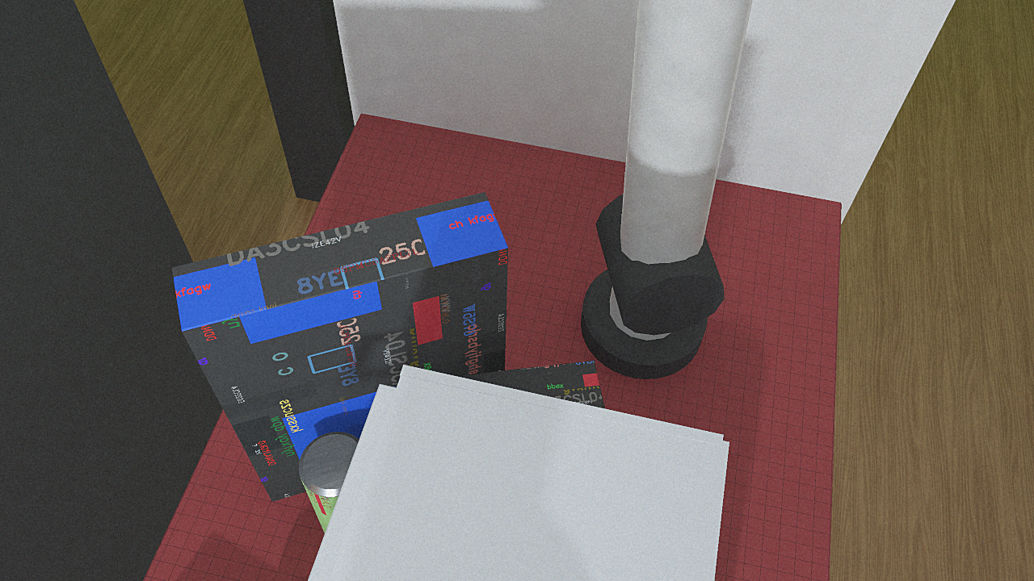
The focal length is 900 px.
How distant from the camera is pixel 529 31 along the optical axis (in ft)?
3.021

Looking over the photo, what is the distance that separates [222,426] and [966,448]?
1.577 metres

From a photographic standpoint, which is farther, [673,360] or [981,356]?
[981,356]

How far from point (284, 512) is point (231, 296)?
0.950 ft

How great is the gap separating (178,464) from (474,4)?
3.466 feet

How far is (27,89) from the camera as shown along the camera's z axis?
101.5cm

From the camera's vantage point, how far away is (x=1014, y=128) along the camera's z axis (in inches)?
93.70

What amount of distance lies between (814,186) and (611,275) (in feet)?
1.094

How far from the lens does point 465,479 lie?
17.94 inches

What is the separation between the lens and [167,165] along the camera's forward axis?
87.97 inches

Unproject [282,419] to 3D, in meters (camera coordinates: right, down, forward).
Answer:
(-0.180, 0.099, 0.691)

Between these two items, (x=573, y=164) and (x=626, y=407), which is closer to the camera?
(x=626, y=407)

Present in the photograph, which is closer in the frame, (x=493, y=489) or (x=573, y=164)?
(x=493, y=489)

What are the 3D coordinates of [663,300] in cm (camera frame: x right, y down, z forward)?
(12.7, 0.9, 78.1)

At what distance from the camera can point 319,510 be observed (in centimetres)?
70.3

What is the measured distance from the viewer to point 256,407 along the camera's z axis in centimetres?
66.6

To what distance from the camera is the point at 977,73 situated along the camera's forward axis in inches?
98.35
